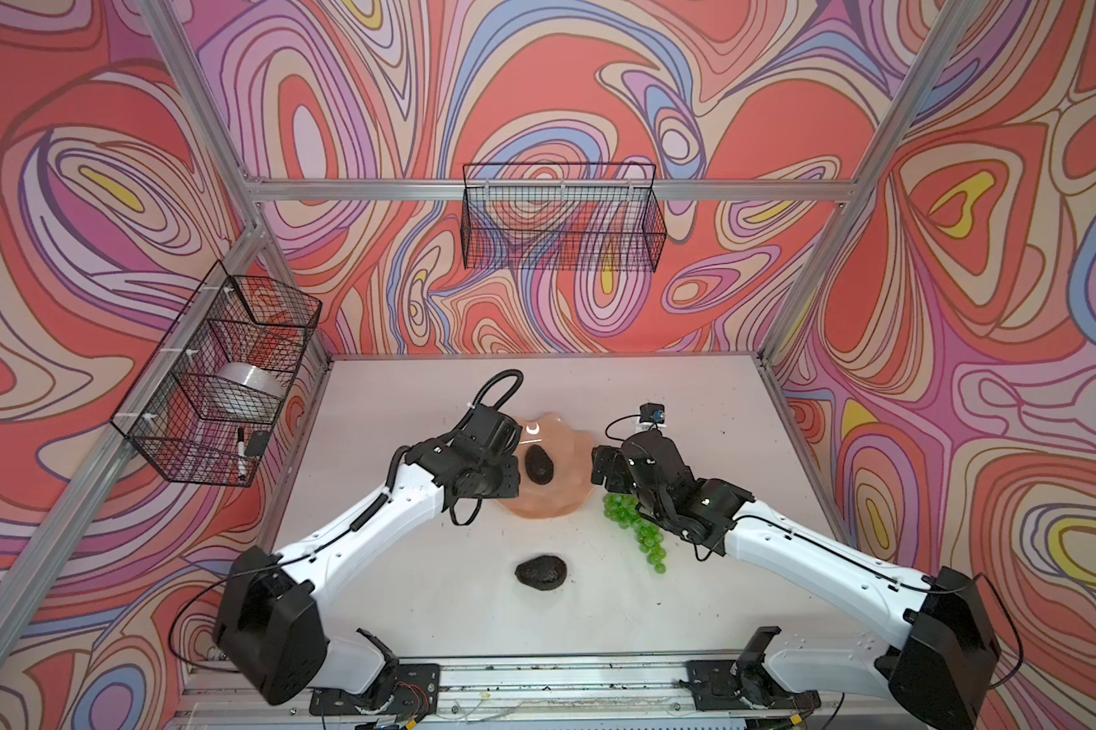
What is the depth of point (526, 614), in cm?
83.1
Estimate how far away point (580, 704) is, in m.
0.737
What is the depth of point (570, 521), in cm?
93.7
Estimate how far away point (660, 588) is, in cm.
86.9
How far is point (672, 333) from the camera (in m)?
1.241
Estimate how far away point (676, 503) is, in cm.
60.0
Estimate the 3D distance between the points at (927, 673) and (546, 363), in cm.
97.3
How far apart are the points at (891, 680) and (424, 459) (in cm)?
54.1
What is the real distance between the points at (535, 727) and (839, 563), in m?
0.516
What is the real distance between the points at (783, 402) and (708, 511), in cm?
79.5
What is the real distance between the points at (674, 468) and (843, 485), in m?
0.621
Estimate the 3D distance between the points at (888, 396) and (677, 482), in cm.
55.5
